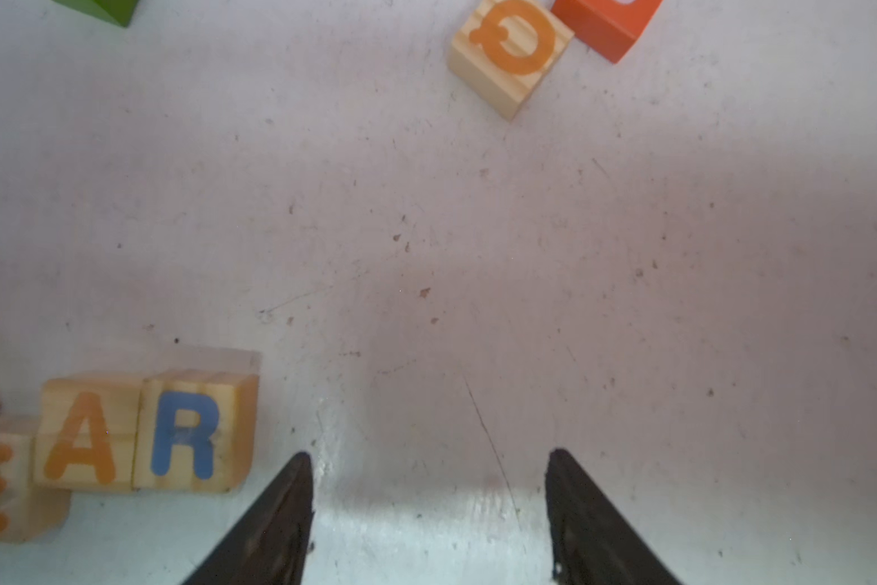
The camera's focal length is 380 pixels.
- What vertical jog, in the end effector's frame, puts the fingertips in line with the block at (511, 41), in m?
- Up 0.091 m
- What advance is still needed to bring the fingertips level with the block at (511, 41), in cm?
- 7.9 cm
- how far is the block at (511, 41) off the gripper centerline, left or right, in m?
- Right 0.024 m
